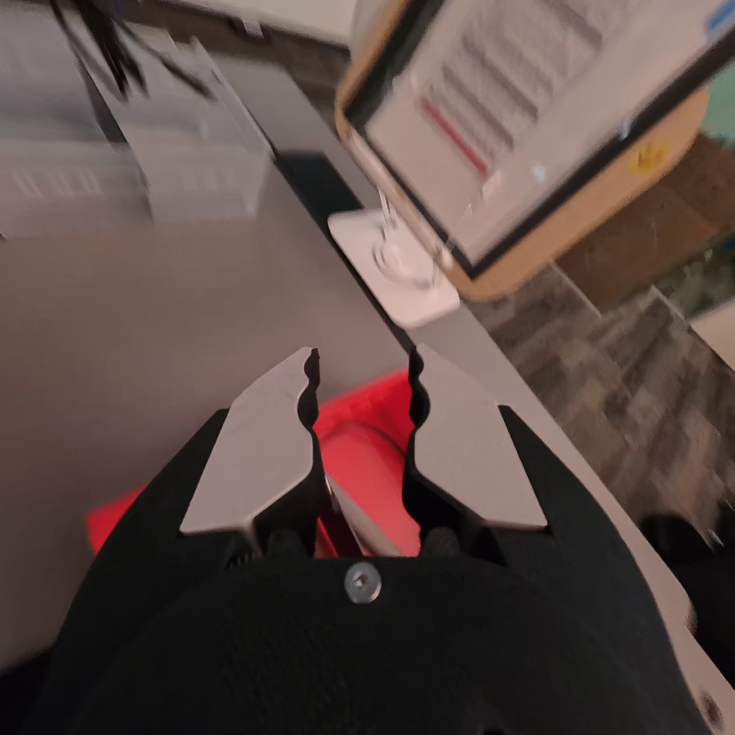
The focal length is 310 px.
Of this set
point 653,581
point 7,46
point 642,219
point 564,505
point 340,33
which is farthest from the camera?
point 340,33

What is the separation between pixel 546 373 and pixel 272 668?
198.6 cm

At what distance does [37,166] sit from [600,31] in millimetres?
491

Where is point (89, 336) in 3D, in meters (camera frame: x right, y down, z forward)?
(-0.276, -0.031, 0.305)

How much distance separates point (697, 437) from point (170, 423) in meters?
2.957

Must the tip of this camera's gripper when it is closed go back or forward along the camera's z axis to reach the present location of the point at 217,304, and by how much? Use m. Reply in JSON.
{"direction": "forward", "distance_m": 0.229}

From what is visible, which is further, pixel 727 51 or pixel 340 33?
pixel 340 33

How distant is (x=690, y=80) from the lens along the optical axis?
232 millimetres

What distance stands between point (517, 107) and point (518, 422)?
35.2cm

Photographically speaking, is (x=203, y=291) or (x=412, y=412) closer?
(x=412, y=412)

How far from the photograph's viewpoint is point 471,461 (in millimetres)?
76

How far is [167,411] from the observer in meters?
0.302

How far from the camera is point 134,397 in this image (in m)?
0.296

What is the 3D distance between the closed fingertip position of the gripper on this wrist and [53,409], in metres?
0.303

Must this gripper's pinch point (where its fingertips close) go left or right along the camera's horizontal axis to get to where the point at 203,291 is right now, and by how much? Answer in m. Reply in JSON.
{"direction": "left", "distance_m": 0.198}

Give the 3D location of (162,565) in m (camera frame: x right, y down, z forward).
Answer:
(-0.037, 0.036, 0.056)

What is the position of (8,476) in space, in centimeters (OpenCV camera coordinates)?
(-28.0, 8.5, 24.0)

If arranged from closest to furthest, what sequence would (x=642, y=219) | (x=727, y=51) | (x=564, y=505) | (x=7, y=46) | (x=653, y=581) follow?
(x=564, y=505) < (x=727, y=51) < (x=7, y=46) < (x=653, y=581) < (x=642, y=219)

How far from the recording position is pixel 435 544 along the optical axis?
0.192ft

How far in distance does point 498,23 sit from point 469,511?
433 mm

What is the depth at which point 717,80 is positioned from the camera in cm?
410.4

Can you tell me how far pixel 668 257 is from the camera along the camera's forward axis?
191.5 cm

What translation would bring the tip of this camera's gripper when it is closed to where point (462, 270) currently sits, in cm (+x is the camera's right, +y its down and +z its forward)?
(10.9, -10.3, 20.6)

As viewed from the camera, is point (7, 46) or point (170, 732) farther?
point (7, 46)

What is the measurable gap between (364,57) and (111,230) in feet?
1.210

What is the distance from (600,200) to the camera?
27.7 cm

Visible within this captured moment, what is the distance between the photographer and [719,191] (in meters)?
1.674
